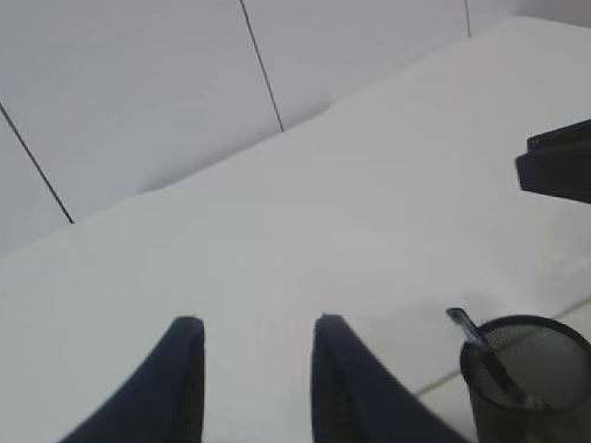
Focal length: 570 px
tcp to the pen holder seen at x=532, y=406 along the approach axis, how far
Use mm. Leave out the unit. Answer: 216
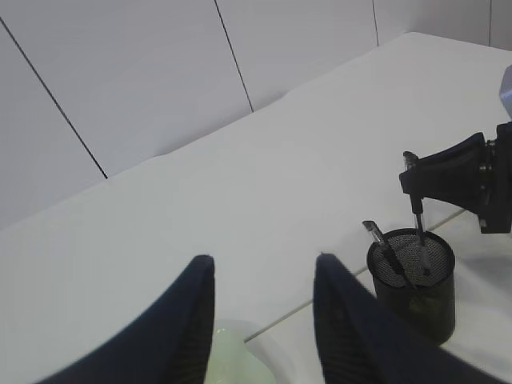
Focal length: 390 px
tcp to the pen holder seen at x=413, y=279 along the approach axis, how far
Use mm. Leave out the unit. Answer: 261
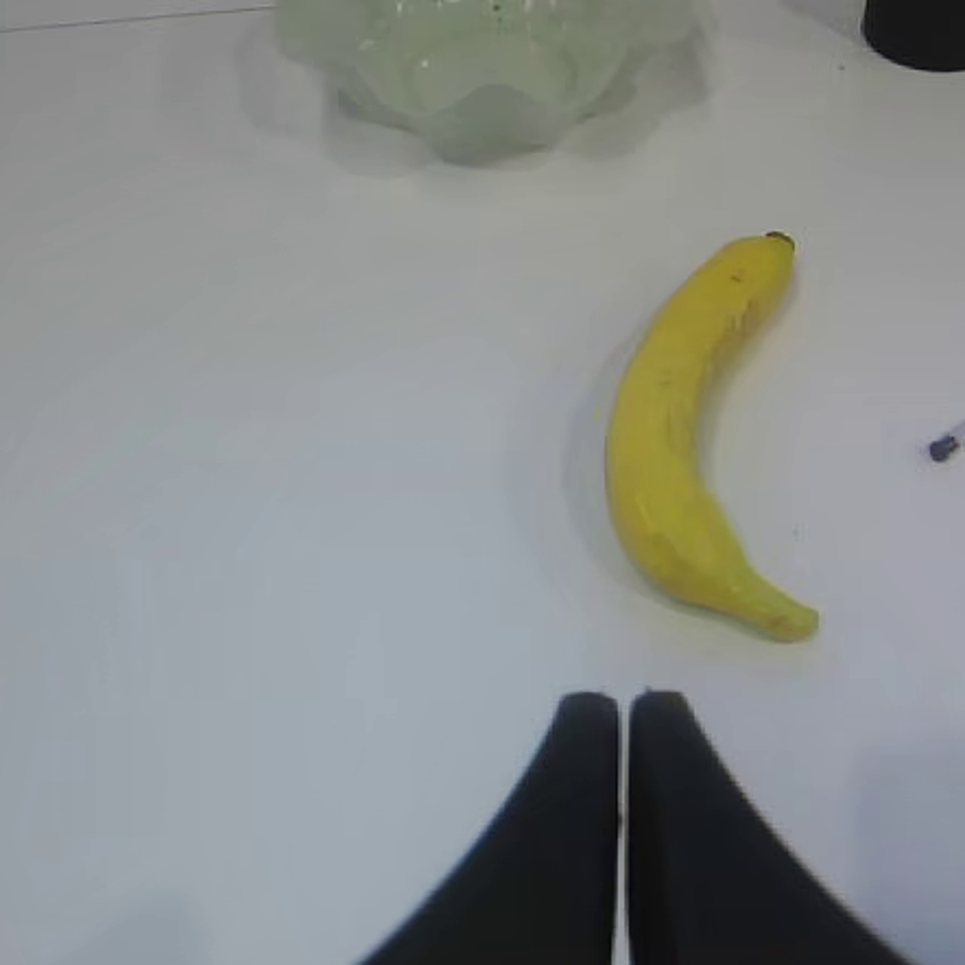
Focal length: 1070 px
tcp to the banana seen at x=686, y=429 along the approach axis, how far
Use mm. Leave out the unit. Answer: 275
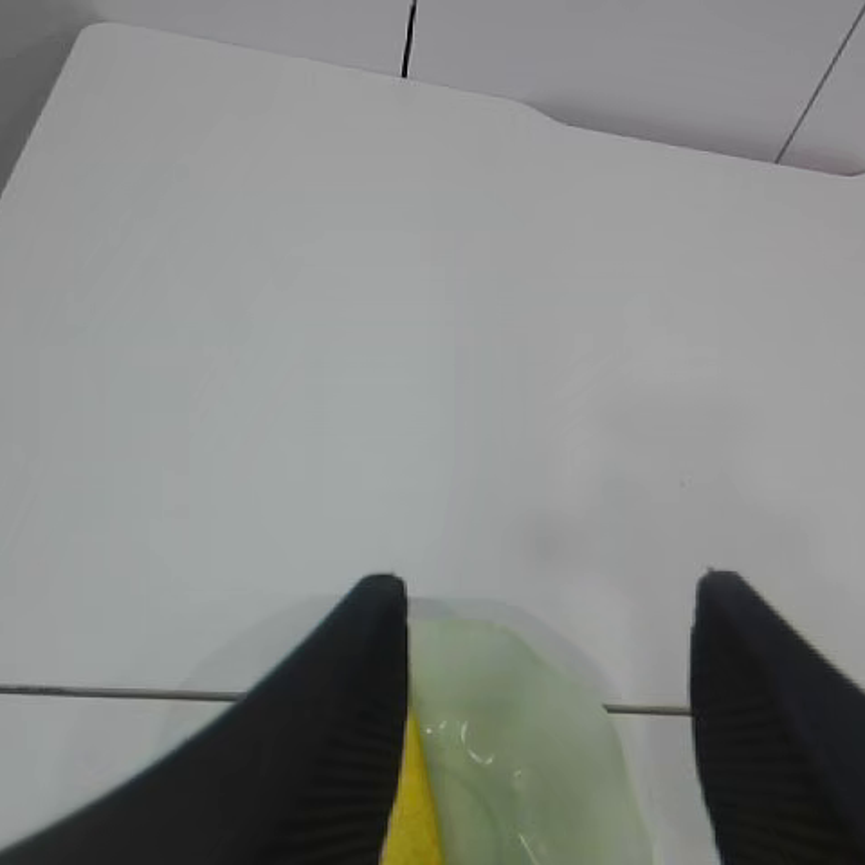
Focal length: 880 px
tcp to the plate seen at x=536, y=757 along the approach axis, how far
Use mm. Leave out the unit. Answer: 281
